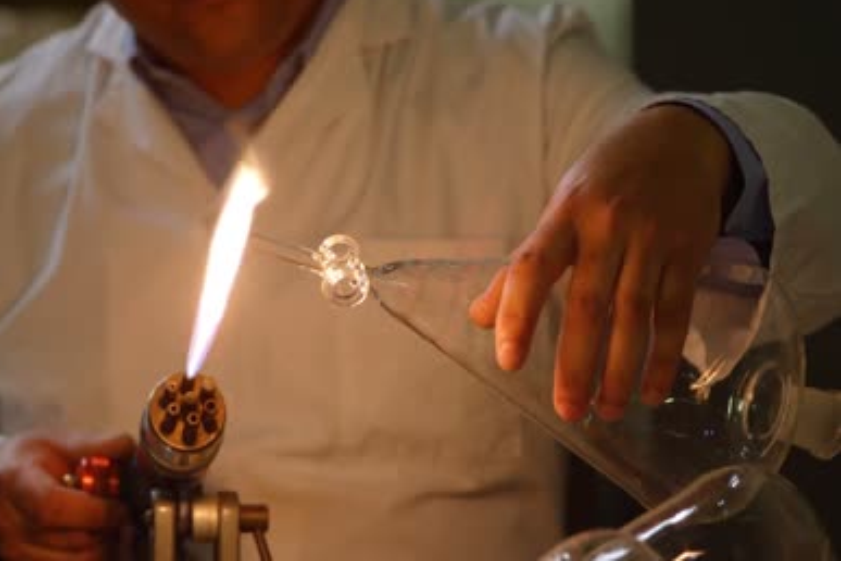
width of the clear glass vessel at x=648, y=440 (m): 0.120
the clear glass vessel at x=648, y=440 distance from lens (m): 1.134
